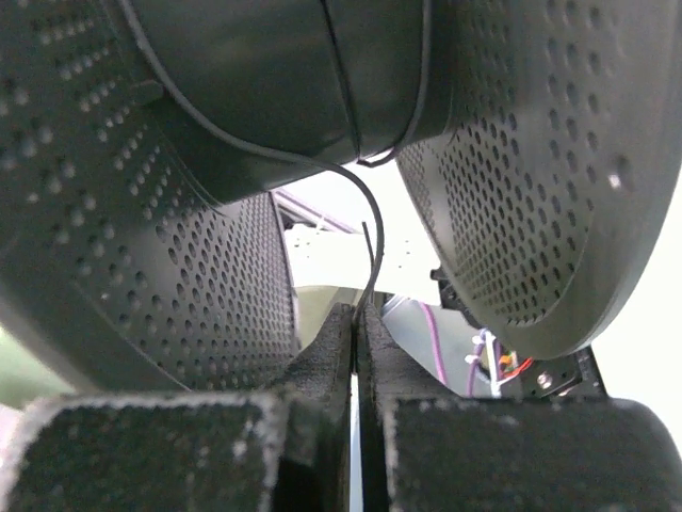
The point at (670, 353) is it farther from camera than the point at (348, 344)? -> Yep.
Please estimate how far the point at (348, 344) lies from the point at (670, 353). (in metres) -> Approximately 0.393 m.
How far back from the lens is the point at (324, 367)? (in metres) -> Estimated at 0.090 m.
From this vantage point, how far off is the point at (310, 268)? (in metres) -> Depth: 0.527 m.
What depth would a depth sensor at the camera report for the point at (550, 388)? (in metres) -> Around 0.456 m.
